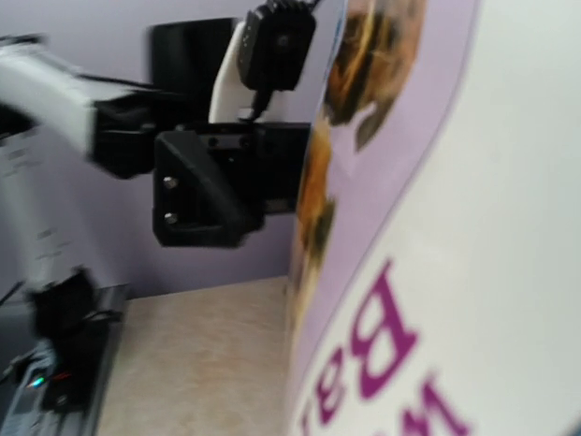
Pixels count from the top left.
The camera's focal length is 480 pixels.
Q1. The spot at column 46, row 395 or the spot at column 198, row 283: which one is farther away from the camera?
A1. The spot at column 198, row 283

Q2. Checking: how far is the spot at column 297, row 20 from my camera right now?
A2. ~25.0 centimetres

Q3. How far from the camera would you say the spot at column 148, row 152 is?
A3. ~37.1 centimetres

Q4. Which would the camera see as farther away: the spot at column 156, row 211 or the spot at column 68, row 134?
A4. The spot at column 68, row 134

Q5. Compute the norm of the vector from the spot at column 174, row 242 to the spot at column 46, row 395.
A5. ~46.3 centimetres

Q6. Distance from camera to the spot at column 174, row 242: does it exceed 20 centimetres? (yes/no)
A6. Yes

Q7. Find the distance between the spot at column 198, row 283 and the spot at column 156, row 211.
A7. ~62.4 centimetres

